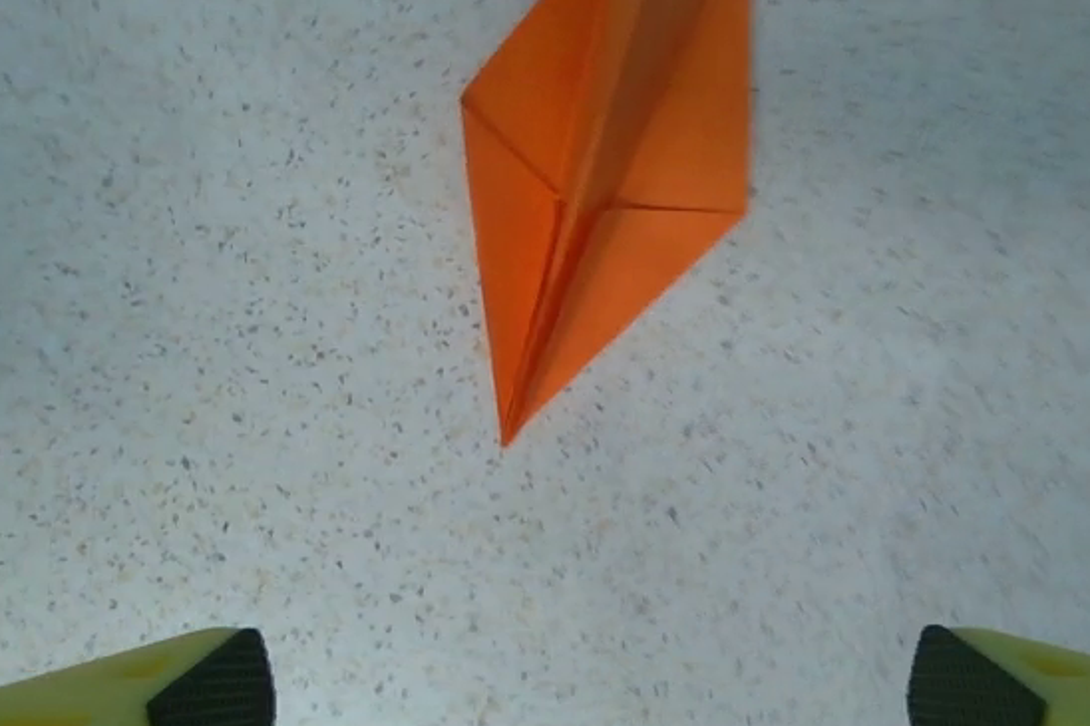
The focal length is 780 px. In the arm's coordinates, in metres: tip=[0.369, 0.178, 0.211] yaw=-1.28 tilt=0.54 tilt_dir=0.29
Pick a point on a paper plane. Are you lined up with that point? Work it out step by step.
Paper plane: at (607, 172)
Spot straight below the gripper: (588, 513)
Error right in the picture: about 0.008 m
Error up in the picture: about 0.125 m
Picture right, in the arm's axes = (cos(yaw), sin(yaw)) = (cos(-1.28), sin(-1.28)) = (0.287, -0.958)
Picture up, in the arm's axes = (-sin(yaw), cos(yaw)) = (0.958, 0.287)
Move = error right * picture right + error up * picture up = 0.008 * (0.287, -0.958) + 0.125 * (0.958, 0.287) = (0.122, 0.028) m
Goal = tip + move = (0.369, 0.178) + (0.122, 0.028) = (0.491, 0.206) m
Distance to move = sqrt(0.122^2 + 0.028^2) = 0.125 m
Lined up (within 0.02 m)? 0.125 >= 0.02, so no
